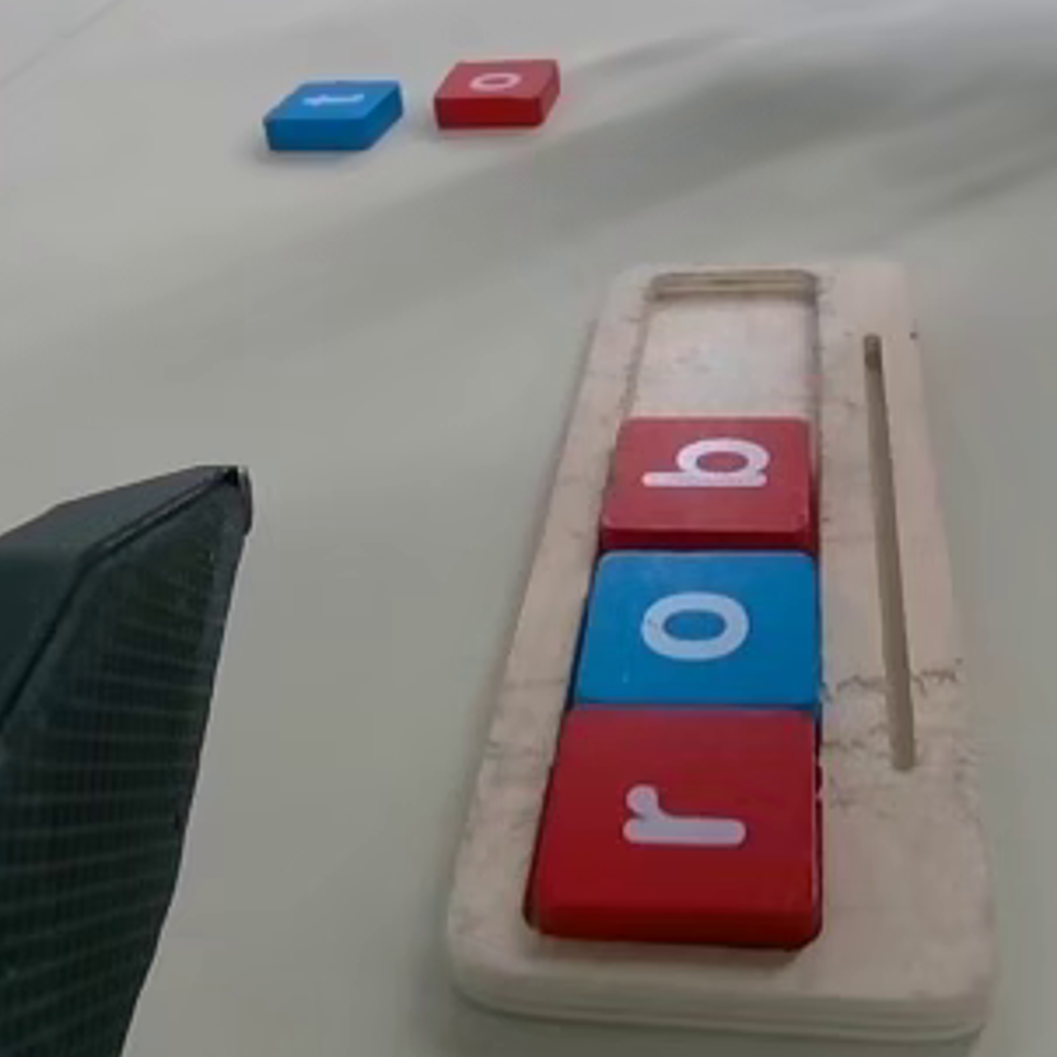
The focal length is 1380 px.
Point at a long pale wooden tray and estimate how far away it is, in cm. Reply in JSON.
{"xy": [691, 341], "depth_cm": 25.8}
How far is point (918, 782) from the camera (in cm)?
16.1
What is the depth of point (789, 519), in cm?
19.6
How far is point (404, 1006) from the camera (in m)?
0.15
